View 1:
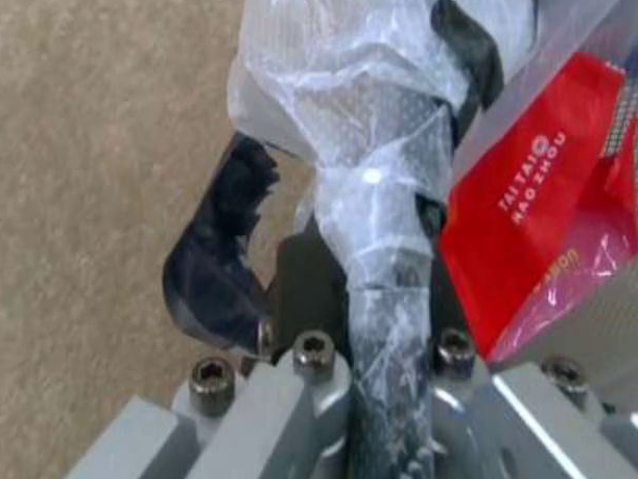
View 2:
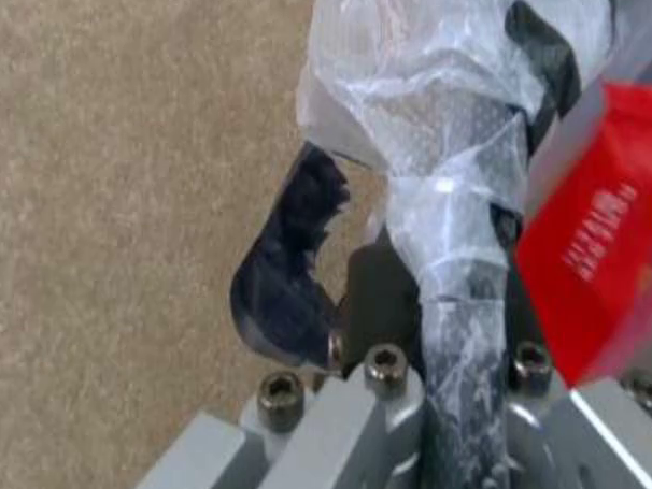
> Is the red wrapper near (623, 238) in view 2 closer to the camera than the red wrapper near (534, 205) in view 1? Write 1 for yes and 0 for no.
1
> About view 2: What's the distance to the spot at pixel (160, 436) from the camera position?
0.370 meters
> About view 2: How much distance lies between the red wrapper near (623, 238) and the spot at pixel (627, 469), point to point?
0.104 meters
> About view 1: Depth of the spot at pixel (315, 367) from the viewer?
0.095 meters
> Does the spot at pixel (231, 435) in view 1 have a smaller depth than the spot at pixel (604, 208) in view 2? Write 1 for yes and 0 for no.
1
